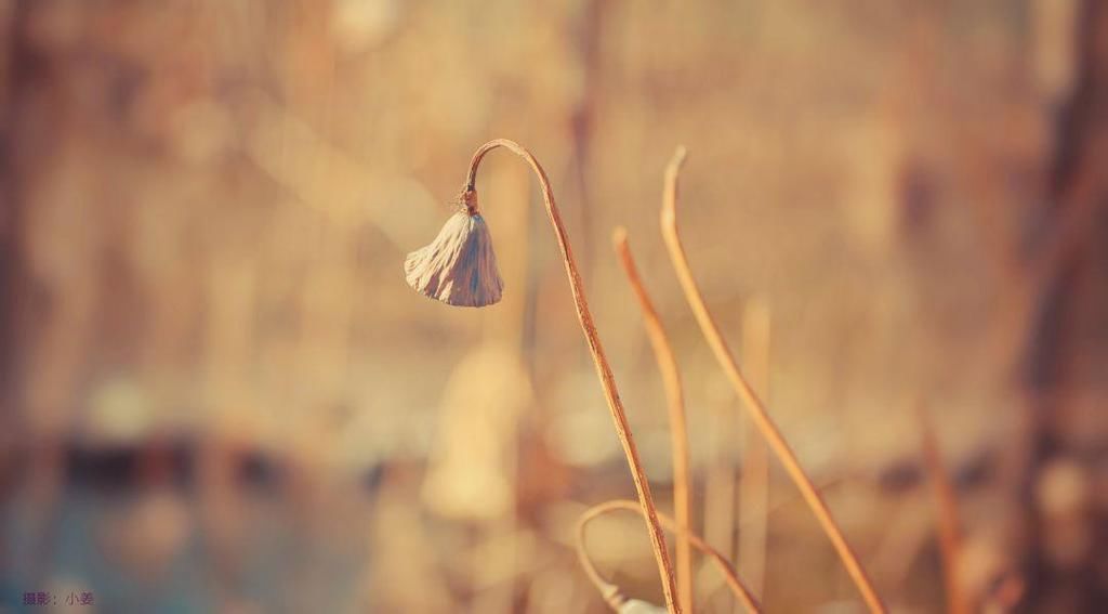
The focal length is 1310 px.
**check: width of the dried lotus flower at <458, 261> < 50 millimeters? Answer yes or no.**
No

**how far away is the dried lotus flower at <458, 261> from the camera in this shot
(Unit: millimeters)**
958 millimeters

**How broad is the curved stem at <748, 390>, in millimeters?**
10 millimeters

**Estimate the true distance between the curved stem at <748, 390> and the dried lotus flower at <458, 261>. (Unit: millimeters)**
256 millimeters

